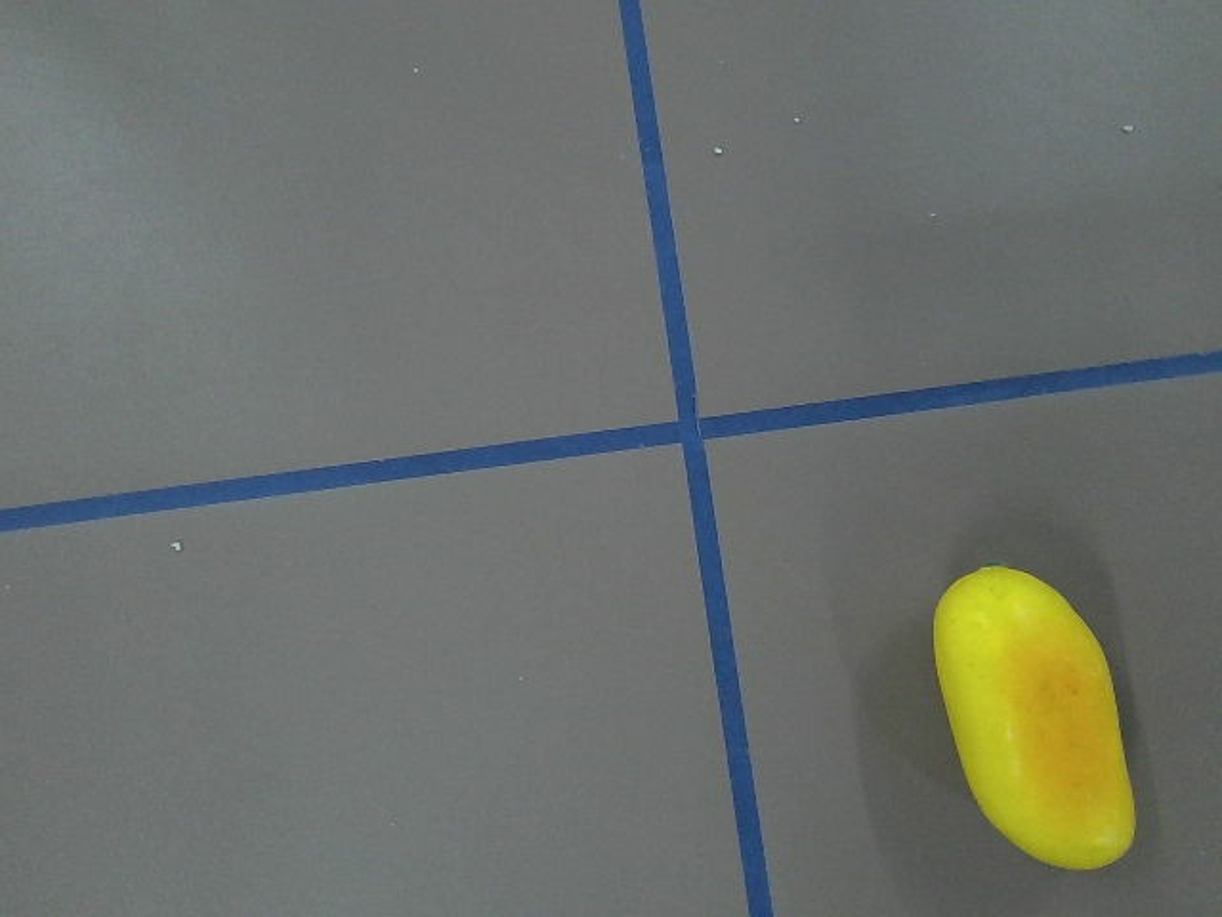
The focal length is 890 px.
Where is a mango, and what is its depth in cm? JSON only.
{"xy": [1032, 713], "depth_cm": 32.9}
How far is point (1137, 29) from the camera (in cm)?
41.2
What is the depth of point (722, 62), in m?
0.411
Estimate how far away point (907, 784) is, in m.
0.377
